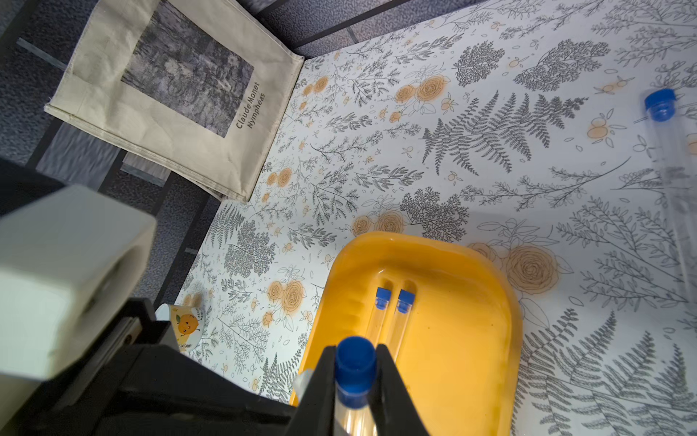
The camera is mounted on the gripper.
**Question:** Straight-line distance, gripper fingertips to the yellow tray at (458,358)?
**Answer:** 16.5 cm

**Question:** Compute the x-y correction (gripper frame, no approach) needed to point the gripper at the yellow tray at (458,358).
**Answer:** 9.3 cm right and 11.0 cm down

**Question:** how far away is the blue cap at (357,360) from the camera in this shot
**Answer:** 8.5 cm

